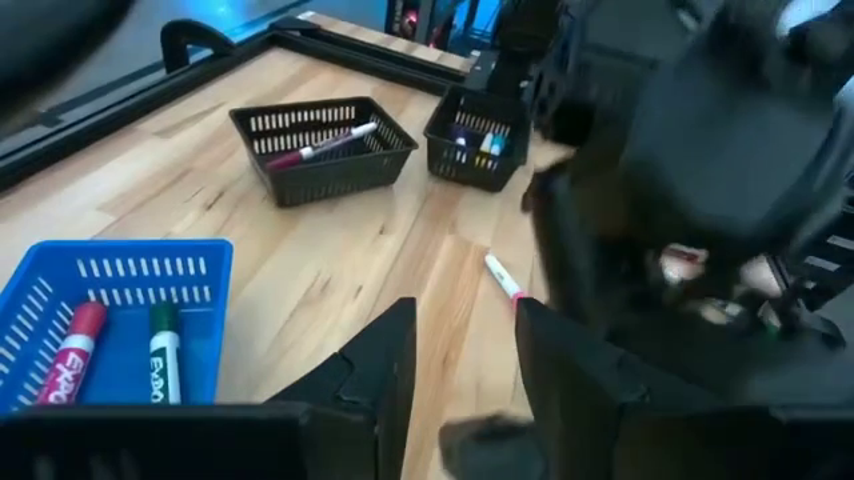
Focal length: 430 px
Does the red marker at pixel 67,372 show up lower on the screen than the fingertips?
Yes.

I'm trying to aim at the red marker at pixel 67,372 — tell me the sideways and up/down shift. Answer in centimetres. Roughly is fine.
Shift it 22 cm left and 10 cm down.

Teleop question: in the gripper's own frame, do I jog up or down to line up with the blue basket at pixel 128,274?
Go down.

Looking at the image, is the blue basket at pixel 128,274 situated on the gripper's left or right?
Confirmed: left.

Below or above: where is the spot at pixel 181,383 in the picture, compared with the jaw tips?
In the picture, the spot at pixel 181,383 is below the jaw tips.

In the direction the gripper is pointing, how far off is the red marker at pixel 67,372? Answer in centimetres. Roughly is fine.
Estimated 11 cm.

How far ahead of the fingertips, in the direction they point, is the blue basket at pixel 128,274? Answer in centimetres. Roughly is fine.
17 cm forward.

